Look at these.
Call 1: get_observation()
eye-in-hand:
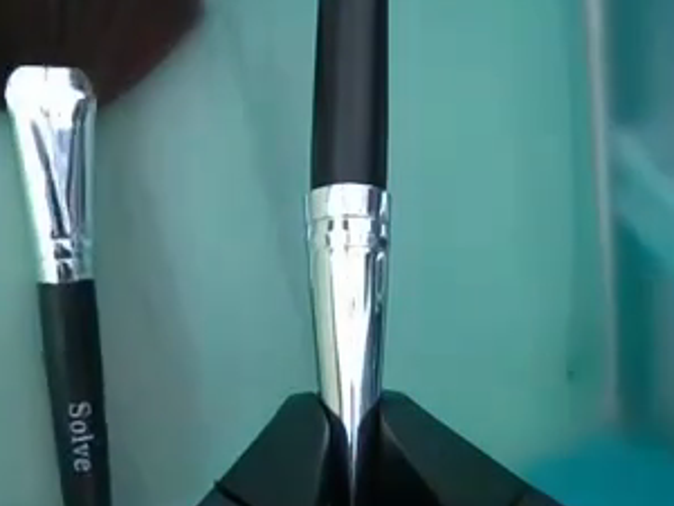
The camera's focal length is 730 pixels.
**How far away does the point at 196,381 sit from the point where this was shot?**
approximately 18 centimetres

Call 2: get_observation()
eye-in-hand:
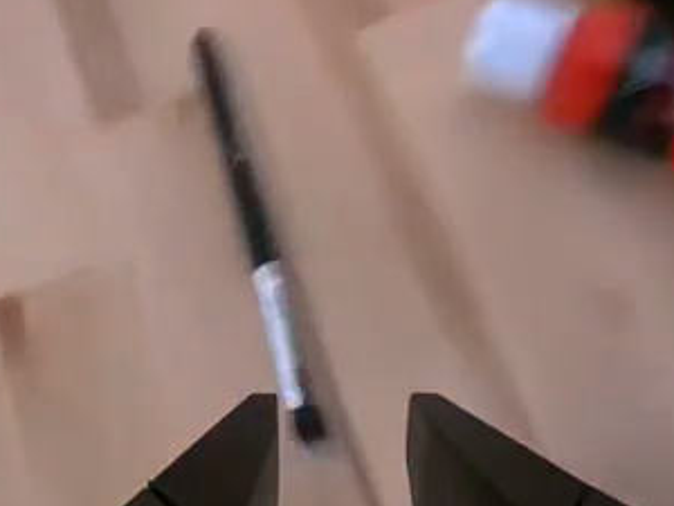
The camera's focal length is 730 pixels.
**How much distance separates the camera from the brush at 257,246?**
approximately 21 centimetres

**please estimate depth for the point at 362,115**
approximately 22 centimetres

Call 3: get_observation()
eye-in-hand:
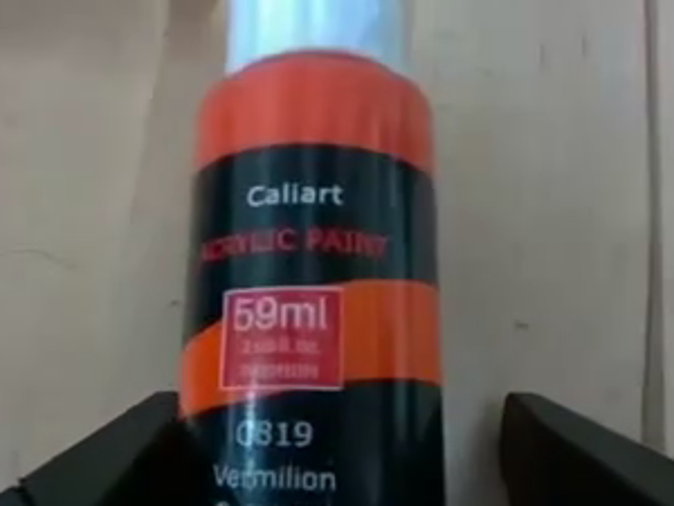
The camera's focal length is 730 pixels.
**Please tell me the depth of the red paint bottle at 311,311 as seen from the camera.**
approximately 8 centimetres

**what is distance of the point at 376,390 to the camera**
approximately 8 centimetres

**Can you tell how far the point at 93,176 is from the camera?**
approximately 11 centimetres

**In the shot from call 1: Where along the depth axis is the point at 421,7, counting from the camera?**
approximately 21 centimetres

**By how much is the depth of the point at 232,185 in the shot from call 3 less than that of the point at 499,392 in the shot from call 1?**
14 centimetres

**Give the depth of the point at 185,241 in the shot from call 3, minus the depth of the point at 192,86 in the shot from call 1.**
-6 centimetres

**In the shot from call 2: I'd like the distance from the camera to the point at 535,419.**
approximately 19 centimetres

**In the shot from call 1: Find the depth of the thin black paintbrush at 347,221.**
approximately 10 centimetres

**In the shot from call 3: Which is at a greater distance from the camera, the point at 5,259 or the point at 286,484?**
the point at 5,259

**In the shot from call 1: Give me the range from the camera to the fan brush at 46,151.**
approximately 15 centimetres

